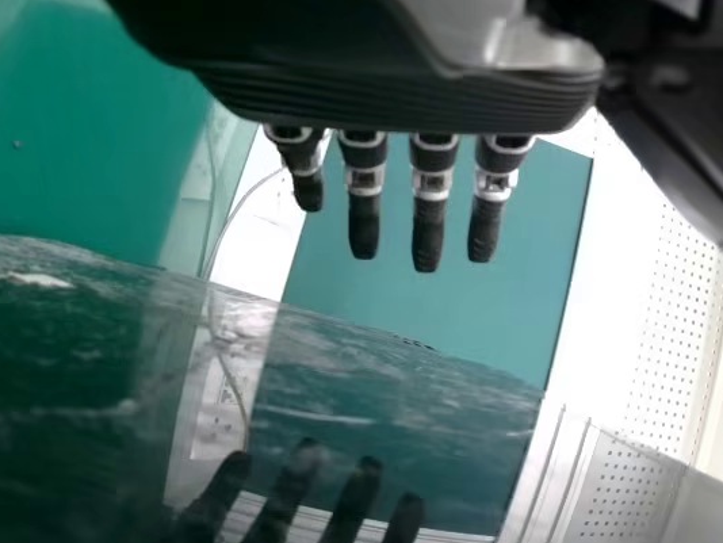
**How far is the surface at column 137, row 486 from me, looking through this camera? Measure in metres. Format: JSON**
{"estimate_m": 0.067}

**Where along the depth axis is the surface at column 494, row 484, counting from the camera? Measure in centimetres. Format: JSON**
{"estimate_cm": 10.6}

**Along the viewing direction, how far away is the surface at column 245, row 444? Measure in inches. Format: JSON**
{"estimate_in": 3.7}

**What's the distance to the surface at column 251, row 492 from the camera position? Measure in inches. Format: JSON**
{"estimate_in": 3.0}

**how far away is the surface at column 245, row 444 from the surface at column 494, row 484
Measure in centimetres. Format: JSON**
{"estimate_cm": 5.2}

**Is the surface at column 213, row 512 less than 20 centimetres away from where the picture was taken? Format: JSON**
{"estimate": true}

